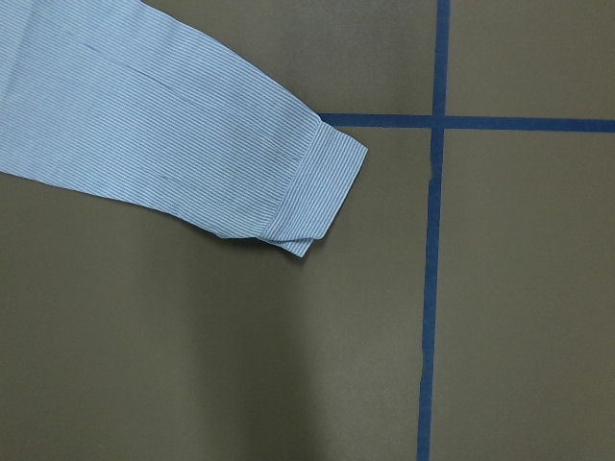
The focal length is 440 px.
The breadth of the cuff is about 1.7 in.
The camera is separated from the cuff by 13.8 in.
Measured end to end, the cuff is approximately 4.0 in.
